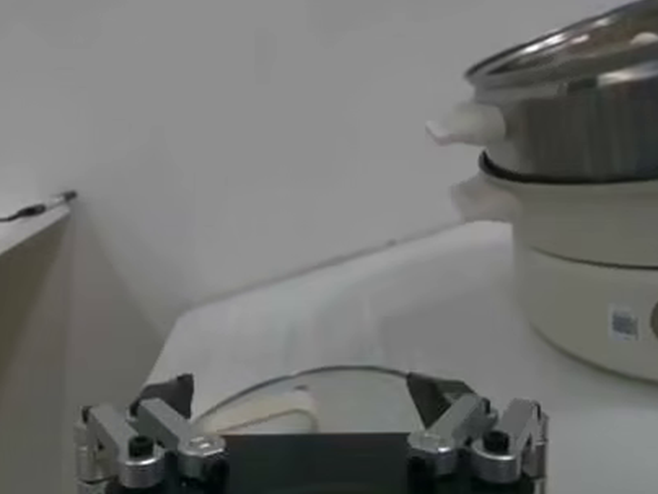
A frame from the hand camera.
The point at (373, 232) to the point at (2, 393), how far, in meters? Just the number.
0.650
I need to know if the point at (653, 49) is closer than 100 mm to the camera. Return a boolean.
False
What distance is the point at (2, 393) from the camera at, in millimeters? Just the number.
815
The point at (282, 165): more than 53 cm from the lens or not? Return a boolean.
True
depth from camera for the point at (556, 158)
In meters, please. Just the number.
0.334
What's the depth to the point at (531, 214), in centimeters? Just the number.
37.0
